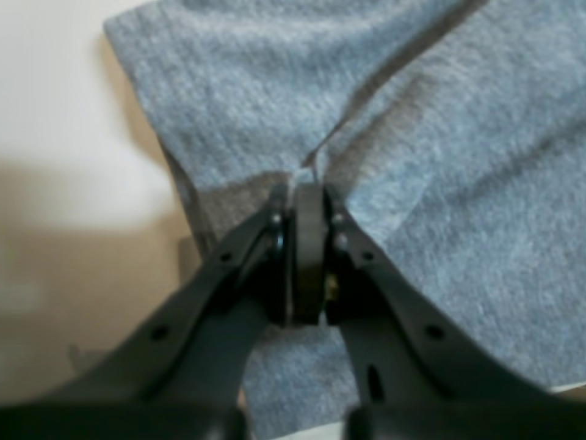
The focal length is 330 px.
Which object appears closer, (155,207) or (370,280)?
(370,280)

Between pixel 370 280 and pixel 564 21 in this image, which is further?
pixel 564 21

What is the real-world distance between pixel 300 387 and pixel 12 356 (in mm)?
163

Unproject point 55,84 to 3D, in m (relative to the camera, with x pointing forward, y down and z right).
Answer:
(0.146, -0.059, -0.103)

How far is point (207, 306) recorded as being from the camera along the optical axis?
0.229ft

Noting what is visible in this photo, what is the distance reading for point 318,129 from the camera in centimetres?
14.4

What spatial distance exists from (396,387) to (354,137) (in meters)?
0.104

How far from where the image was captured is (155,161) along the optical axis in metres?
0.149

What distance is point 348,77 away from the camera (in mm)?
141

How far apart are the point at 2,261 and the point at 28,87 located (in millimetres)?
90

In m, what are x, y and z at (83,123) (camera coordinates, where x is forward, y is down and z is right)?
(0.148, -0.043, -0.092)

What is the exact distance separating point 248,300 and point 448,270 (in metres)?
0.107

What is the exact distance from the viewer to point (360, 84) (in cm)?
14.2

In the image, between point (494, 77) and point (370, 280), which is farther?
point (494, 77)

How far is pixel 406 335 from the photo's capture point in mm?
61

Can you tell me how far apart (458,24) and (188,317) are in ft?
0.492

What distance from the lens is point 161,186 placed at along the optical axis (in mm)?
152

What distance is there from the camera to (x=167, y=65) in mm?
138

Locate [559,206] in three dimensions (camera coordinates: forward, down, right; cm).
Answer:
(14.7, -0.6, 12.2)

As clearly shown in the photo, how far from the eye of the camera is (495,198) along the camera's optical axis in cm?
14.4

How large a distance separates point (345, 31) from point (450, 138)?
6.1 cm
